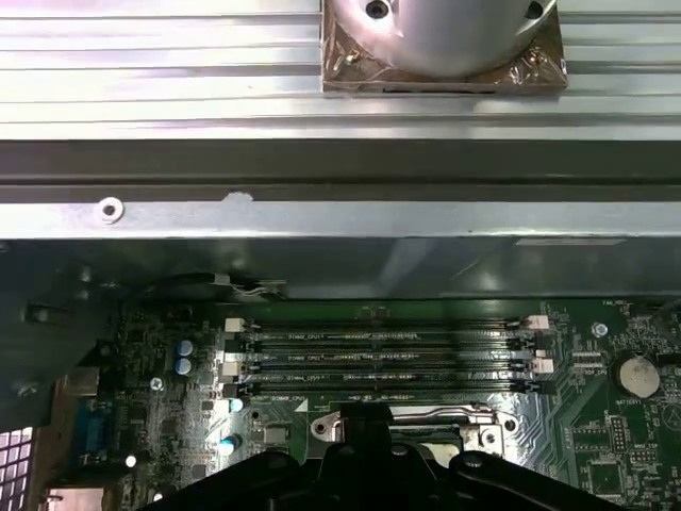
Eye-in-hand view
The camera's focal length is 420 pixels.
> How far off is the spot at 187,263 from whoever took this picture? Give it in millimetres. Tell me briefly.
About 157 mm.
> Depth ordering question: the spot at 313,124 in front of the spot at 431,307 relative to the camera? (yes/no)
no
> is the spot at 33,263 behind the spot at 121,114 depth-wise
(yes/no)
no
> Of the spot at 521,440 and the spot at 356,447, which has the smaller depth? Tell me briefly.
Going with the spot at 356,447.
